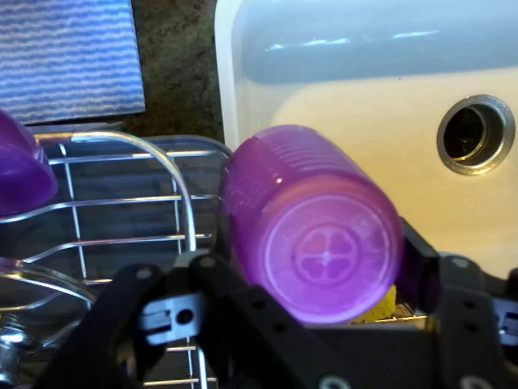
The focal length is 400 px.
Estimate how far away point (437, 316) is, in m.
0.092
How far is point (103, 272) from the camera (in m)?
0.301
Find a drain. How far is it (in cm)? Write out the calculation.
Location: (476, 134)
Opposite edges: (476, 95), (476, 174)
Span in pixels = 174 - 95 = 79 px
Actual span ≈ 11.3 cm
Depth = focal length × actual span / span in pixels = 400 × 11.3 / 79 = 57.2 cm
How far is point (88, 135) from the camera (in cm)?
20.3
